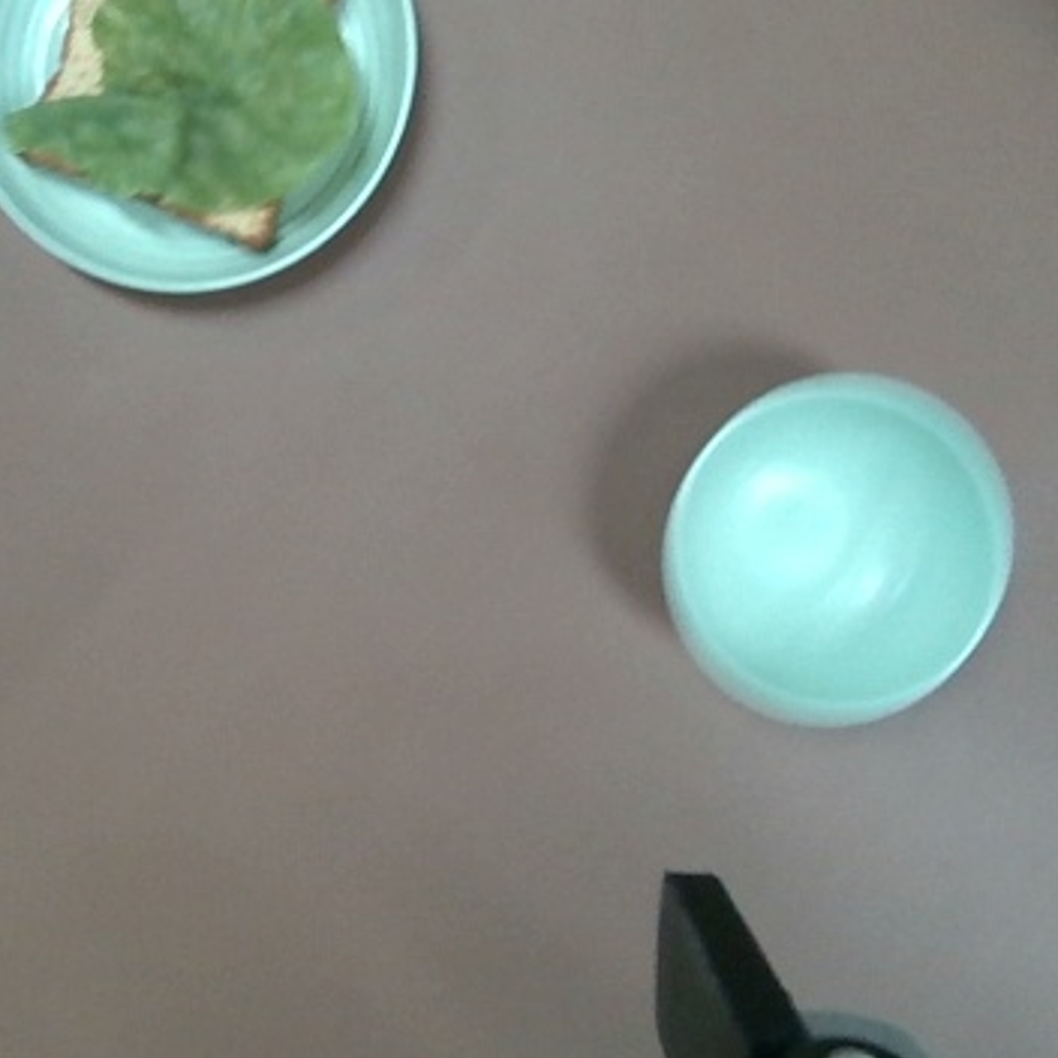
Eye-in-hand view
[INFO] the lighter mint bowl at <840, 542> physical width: 142 mm
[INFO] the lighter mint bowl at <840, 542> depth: 506 mm
